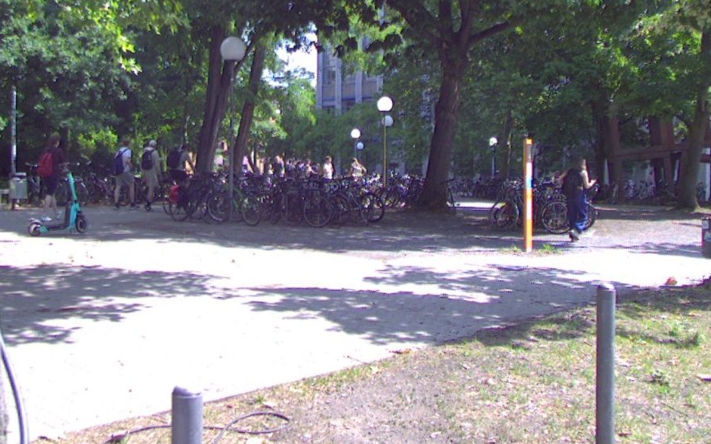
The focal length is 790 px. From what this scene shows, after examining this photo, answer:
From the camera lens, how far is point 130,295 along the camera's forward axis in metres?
7.60

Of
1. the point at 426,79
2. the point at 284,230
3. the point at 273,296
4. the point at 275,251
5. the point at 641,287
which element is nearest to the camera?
the point at 273,296

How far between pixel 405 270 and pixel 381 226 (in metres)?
7.33

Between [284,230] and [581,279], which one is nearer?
[581,279]

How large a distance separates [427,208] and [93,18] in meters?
12.7

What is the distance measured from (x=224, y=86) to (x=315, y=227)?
1356 centimetres

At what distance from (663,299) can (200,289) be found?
4873mm

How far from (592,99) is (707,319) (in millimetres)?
37158

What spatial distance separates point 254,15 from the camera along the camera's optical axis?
19.9 m

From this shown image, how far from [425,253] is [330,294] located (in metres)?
4.19

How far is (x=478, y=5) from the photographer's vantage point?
20553mm

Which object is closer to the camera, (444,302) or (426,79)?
(444,302)

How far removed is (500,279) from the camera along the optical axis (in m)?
9.83

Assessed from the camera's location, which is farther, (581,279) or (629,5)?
(629,5)

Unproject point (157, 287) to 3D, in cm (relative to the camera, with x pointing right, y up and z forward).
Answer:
(-207, -68, 814)

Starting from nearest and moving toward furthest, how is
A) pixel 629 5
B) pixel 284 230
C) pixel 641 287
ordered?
pixel 641 287 → pixel 284 230 → pixel 629 5

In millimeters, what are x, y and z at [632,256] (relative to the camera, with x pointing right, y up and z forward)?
(4178, -495, 13173)

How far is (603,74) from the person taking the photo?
1476 inches

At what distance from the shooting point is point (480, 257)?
12.1 m

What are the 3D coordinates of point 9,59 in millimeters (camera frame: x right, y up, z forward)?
(-9875, 4448, 21254)

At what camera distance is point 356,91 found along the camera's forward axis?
80.1 metres

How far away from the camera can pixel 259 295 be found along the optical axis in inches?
313

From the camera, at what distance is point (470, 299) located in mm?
8400
